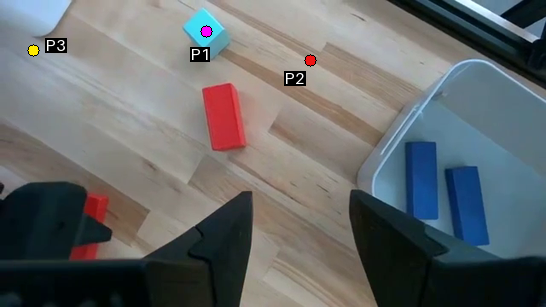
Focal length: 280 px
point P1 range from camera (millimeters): 265
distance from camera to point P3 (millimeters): 300
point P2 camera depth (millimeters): 293
